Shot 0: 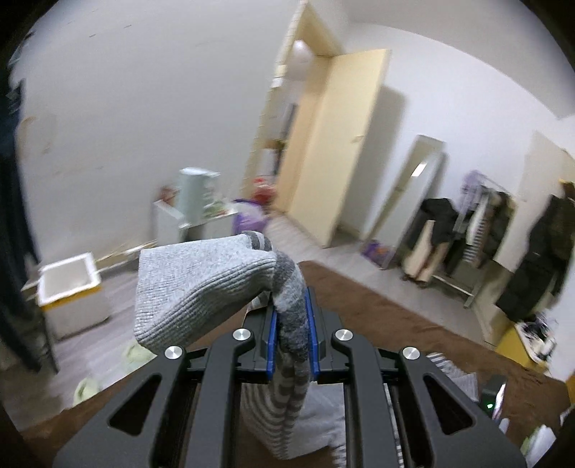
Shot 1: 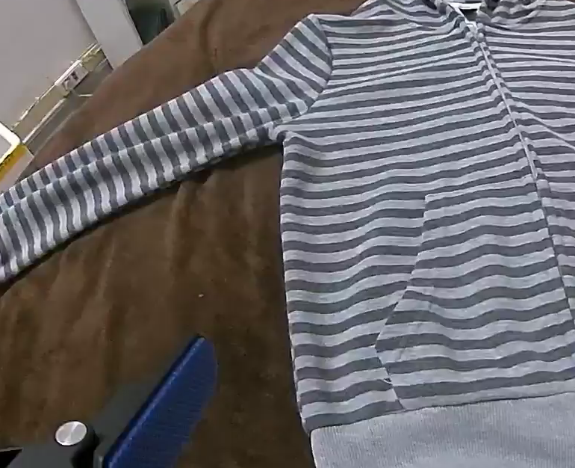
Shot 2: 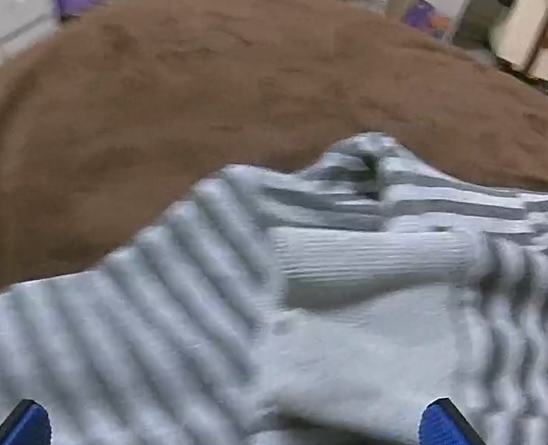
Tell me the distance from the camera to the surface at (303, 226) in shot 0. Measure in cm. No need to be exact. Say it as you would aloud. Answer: Two hundred twenty-nine centimetres
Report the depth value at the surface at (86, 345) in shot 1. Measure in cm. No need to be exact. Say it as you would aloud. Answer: Thirty-seven centimetres
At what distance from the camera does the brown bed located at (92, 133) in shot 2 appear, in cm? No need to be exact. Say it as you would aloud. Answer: Twenty-seven centimetres
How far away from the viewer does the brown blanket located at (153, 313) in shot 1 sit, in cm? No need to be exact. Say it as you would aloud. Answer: Thirty-seven centimetres
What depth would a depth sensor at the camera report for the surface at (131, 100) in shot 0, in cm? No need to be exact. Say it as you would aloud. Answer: Sixty-five centimetres
